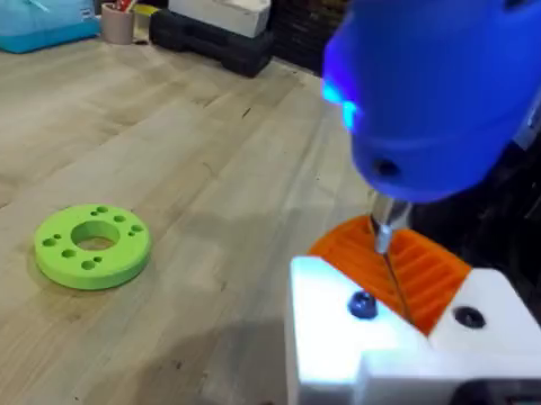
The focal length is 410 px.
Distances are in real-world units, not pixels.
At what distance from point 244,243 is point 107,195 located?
14.9 centimetres

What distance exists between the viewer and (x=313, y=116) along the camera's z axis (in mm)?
757

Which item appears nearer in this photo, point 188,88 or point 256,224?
point 256,224

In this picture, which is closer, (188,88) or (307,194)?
(307,194)

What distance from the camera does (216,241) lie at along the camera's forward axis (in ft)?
1.355

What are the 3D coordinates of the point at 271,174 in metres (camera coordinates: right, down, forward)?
(0.001, -0.037, 0.547)

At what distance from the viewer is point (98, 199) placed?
0.416m

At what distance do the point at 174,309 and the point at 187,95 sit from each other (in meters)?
0.448

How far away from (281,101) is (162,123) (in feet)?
0.874

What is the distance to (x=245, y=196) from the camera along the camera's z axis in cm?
48.9

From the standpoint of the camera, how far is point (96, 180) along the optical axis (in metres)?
0.440

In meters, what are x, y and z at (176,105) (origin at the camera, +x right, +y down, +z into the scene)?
(-0.147, -0.152, 0.643)

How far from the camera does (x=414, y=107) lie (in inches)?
3.38

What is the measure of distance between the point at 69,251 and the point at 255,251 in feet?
0.558

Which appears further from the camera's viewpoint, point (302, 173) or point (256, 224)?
point (302, 173)

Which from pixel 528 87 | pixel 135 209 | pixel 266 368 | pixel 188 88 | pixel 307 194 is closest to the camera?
pixel 528 87

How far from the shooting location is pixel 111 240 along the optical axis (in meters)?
0.364

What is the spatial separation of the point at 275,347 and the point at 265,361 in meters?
0.017

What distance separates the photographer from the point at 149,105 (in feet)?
2.027

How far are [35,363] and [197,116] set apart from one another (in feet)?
1.426

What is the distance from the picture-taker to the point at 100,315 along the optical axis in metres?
0.310

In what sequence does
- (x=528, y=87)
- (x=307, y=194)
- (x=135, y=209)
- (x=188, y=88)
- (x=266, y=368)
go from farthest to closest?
(x=188, y=88), (x=307, y=194), (x=135, y=209), (x=266, y=368), (x=528, y=87)

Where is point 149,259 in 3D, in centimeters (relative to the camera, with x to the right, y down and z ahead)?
(-10.9, 5.1, 36.9)
